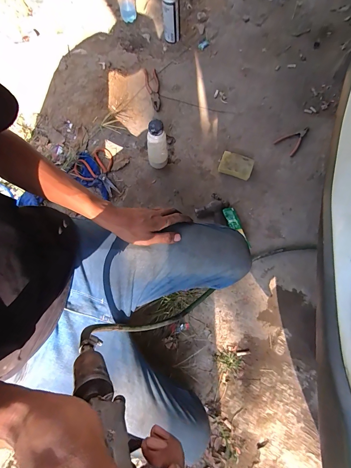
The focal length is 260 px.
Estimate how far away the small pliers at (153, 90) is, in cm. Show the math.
Edges: (153, 69), (157, 112)
Physical span parallel to the image plane ~ 16.2 cm
Span in pixels = sqrt((157 - 153)**2 + (112 - 69)**2) = 43 px
Depth = focal length * physical span / span in pixels = 260 * 16.2 / 43 = 98.0 cm
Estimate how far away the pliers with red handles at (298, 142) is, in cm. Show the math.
Edges: (309, 129), (289, 155)
Physical span parallel to the image plane ~ 11.5 cm
Span in pixels = sqrt((309 - 289)**2 + (155 - 129)**2) = 33 px
Depth = focal length * physical span / span in pixels = 260 * 11.5 / 33 = 90.6 cm
